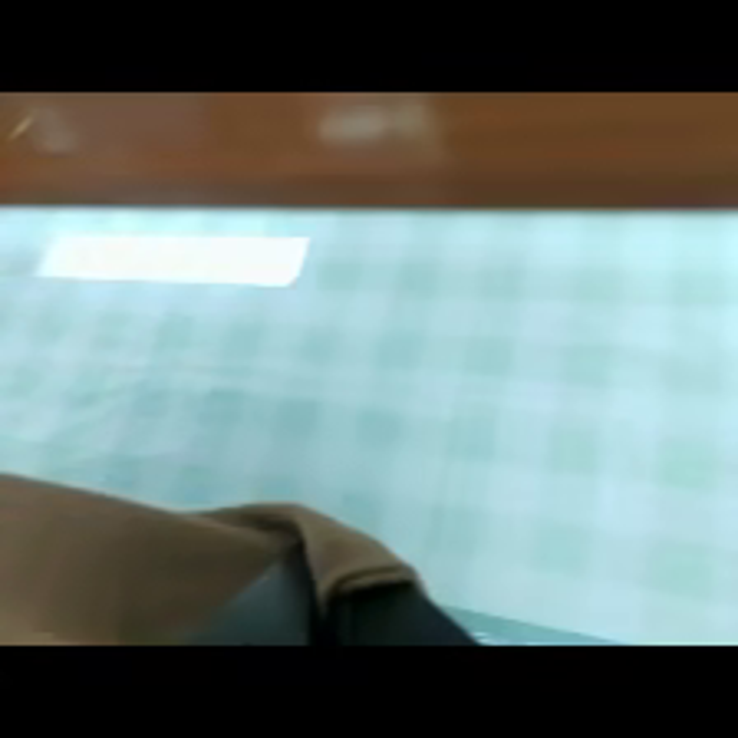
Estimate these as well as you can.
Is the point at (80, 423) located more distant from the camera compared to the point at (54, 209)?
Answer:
No
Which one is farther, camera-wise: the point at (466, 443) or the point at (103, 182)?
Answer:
point at (103, 182)
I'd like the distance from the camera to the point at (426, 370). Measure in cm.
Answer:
65.1
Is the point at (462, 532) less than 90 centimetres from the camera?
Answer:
Yes
